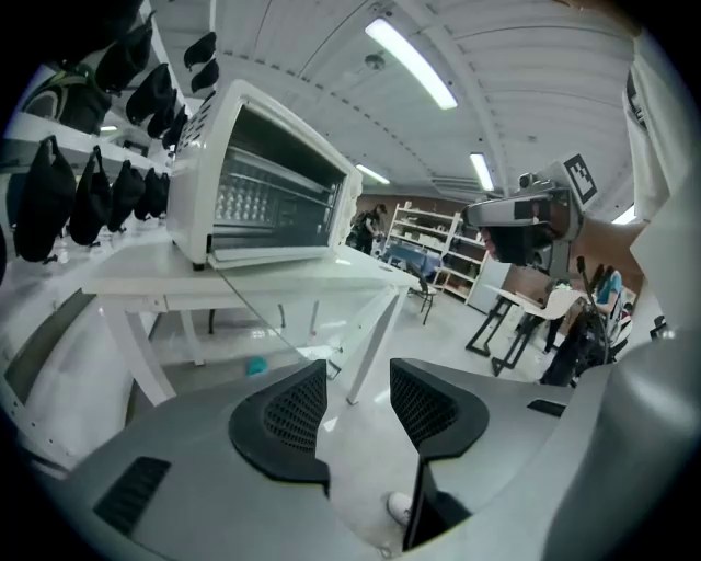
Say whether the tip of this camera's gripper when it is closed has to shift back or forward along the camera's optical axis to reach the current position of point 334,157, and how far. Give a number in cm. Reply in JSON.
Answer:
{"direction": "forward", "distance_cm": 22.6}

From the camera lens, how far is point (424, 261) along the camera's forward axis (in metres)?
2.643

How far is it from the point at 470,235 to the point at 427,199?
1.758 meters

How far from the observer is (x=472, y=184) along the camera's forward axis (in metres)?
3.047

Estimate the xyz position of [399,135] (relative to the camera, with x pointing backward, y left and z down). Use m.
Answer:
(-2.594, -0.875, -2.827)

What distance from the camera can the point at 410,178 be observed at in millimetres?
4343

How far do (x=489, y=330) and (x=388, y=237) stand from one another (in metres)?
3.921

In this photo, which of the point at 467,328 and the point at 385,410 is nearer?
the point at 385,410

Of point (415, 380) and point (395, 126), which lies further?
point (395, 126)

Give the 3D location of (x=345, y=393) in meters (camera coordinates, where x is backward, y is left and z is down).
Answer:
(-0.847, 0.052, 0.667)

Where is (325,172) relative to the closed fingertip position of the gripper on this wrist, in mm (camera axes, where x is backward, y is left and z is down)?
(-286, 85, -338)

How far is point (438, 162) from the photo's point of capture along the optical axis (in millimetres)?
3040

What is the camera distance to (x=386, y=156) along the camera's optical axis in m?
3.578

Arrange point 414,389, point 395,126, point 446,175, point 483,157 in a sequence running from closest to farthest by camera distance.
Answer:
point 414,389, point 483,157, point 395,126, point 446,175

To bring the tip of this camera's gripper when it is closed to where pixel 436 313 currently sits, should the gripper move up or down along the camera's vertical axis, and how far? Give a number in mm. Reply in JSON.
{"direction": "down", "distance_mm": 499}

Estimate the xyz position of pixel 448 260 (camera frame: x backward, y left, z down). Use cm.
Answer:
(-385.3, -237.2, -47.5)

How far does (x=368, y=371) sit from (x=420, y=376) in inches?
28.49

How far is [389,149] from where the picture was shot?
3.239 metres

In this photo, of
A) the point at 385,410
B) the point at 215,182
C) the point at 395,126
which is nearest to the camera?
the point at 215,182

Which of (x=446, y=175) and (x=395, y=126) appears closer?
(x=395, y=126)

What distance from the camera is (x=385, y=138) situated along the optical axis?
9.354 feet

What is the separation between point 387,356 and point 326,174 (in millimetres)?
1312

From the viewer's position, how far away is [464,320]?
2443 millimetres

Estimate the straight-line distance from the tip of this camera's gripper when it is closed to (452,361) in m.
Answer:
1.743

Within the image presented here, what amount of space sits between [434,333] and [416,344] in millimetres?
444

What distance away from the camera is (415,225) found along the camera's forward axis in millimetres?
4528

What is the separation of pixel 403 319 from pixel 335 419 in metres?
1.514
